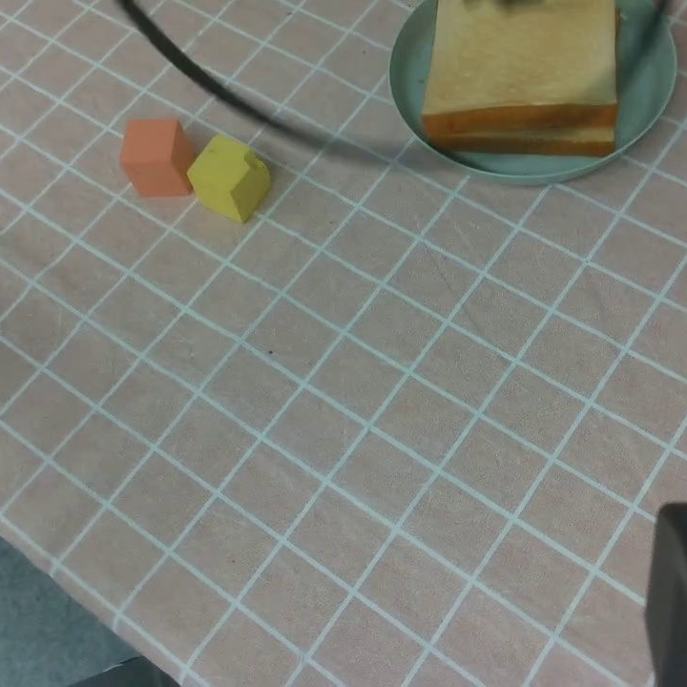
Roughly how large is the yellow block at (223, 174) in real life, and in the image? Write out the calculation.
True size ≈ 4.8 cm
Opposite edges: (199, 154), (259, 203)
Size in the image = √((259 - 199)² + (203 - 154)²) = 77 px
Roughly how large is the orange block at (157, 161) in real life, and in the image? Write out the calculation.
True size ≈ 4.9 cm
Opposite edges: (156, 120), (159, 196)
Size in the image = √((159 - 156)² + (196 - 120)²) = 76 px
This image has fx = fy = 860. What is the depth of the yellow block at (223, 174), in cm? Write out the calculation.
Distance = focal length · true size / size in the image = 860 · 4.8 / 77 = 53.6 cm
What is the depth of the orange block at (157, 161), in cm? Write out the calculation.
Distance = focal length · true size / size in the image = 860 · 4.9 / 76 = 55.4 cm
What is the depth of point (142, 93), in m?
0.628
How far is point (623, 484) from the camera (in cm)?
46.4
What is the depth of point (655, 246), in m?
0.524
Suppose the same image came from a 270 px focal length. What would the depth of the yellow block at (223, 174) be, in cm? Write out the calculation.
Distance = focal length · true size / size in the image = 270 · 4.8 / 77 = 16.8 cm
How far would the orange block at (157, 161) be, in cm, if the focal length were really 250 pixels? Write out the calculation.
Distance = focal length · true size / size in the image = 250 · 4.9 / 76 = 16.1 cm
